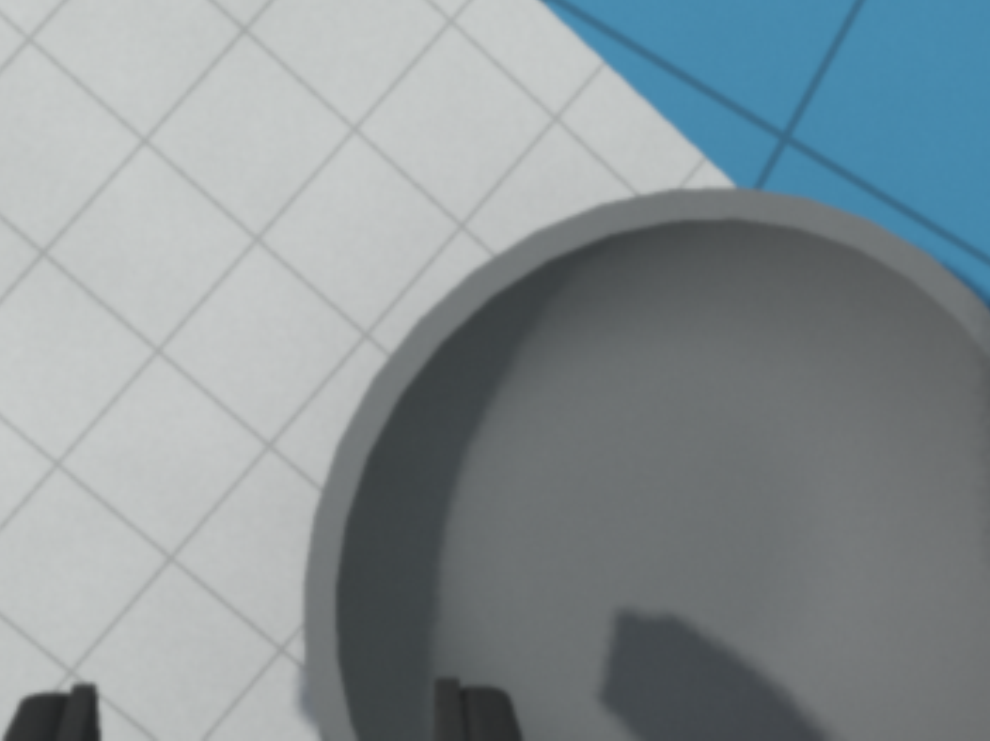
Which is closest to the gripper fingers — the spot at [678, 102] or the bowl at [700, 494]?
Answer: bowl at [700, 494]
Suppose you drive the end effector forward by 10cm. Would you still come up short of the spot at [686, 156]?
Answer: no
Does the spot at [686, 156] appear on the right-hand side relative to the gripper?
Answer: yes
